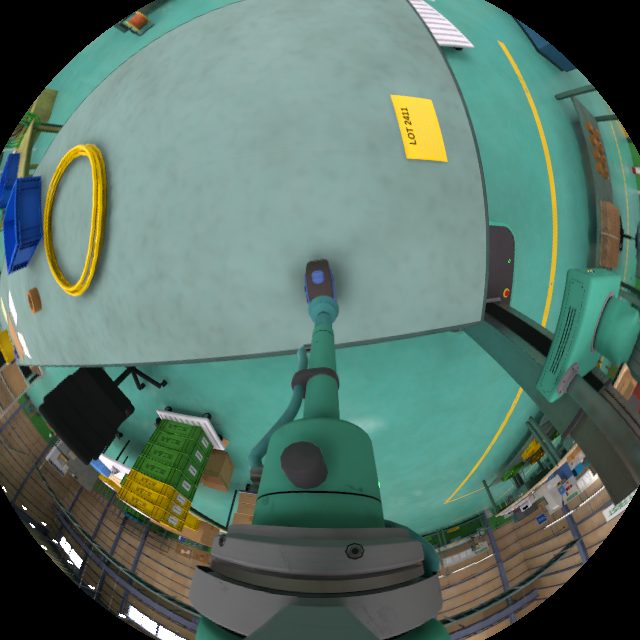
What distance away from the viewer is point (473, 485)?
8.113 feet

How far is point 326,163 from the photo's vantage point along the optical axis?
0.26 metres

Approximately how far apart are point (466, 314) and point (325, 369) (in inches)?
14.42

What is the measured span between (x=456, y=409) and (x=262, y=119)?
207.2 centimetres

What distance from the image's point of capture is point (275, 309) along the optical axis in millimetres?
356

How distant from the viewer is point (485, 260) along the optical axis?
1.014 feet

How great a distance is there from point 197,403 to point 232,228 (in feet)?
5.50

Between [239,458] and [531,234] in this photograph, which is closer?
[531,234]

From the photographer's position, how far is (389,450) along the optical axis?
1686 millimetres

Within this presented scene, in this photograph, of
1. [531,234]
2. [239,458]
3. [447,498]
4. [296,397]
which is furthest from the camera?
[447,498]

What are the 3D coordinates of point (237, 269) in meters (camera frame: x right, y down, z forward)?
(-0.134, -0.082, 0.328)

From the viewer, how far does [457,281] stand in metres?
0.33

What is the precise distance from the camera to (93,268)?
0.29m

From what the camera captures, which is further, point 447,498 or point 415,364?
point 447,498

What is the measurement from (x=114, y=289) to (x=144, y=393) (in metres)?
1.83

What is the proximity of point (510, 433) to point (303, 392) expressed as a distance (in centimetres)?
334.0

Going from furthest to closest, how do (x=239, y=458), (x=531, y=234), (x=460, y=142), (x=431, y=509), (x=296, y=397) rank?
1. (x=431, y=509)
2. (x=239, y=458)
3. (x=531, y=234)
4. (x=460, y=142)
5. (x=296, y=397)

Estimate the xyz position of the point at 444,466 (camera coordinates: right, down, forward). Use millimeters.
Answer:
(1532, 1803, 1932)

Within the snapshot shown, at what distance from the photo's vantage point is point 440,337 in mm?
1205

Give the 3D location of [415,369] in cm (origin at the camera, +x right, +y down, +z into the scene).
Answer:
(62.5, 32.4, 130.1)

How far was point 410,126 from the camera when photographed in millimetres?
224

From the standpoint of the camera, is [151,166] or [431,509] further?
[431,509]

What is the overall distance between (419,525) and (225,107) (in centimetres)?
753.6
